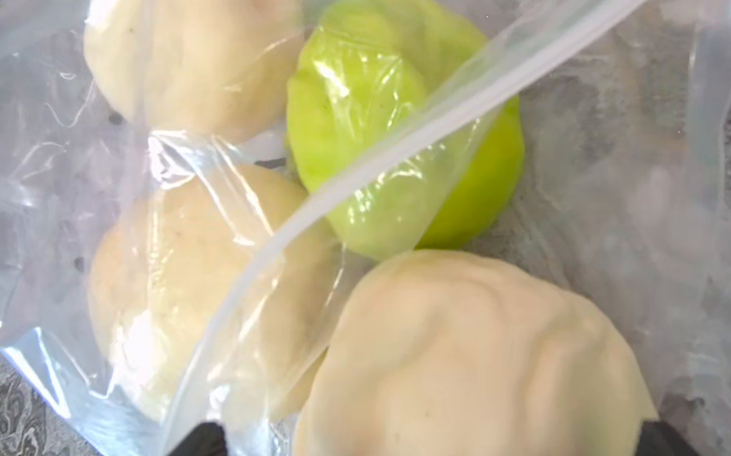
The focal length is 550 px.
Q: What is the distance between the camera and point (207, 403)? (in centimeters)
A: 15.9 cm, roughly.
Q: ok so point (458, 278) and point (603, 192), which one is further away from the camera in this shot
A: Point (603, 192) is further.
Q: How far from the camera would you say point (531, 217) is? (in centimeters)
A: It's 16.7 cm away.
